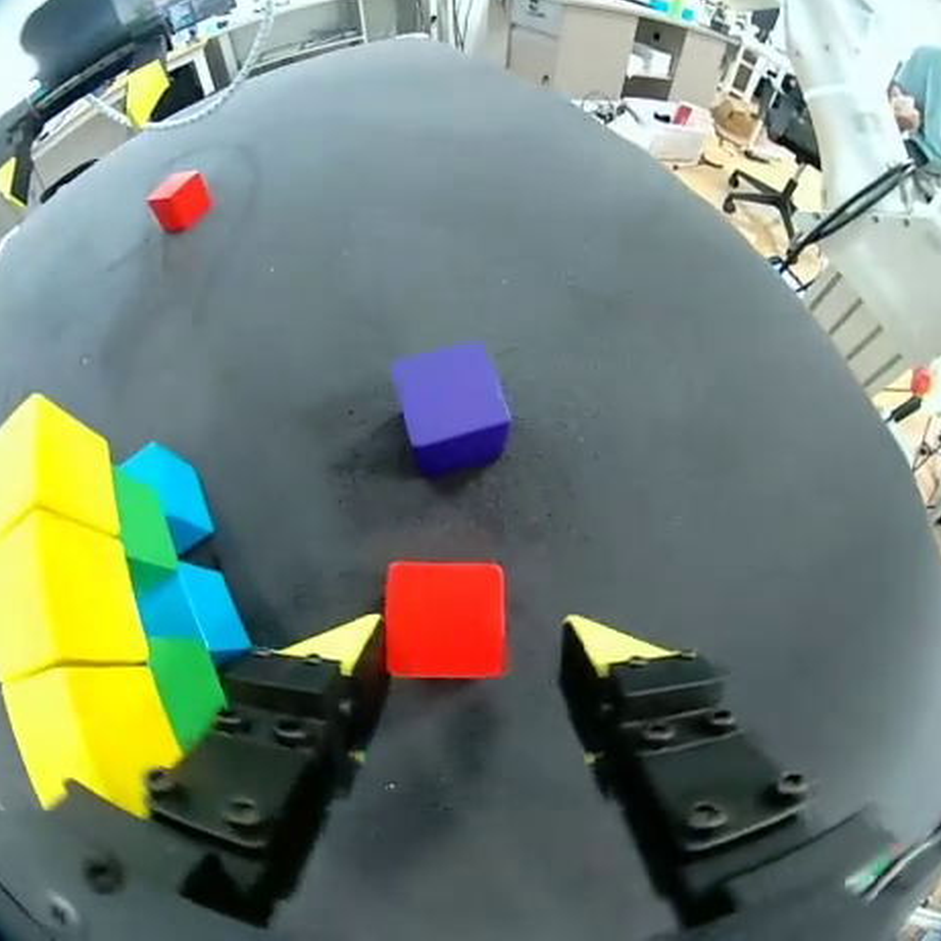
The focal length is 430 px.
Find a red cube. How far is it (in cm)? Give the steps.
Position in the image: (448, 615)
Endpoints: (384, 620), (507, 620)
Size in the image = 507 - 384 = 123 px
Actual size ≈ 3.1 cm
Distance = focal length · actual size / size in the image = 430 · 3.1 / 123 = 10.8 cm
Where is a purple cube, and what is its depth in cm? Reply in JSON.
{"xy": [454, 409], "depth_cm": 12.5}
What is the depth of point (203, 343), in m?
0.171
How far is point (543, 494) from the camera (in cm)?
14.8
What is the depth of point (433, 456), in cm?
13.1
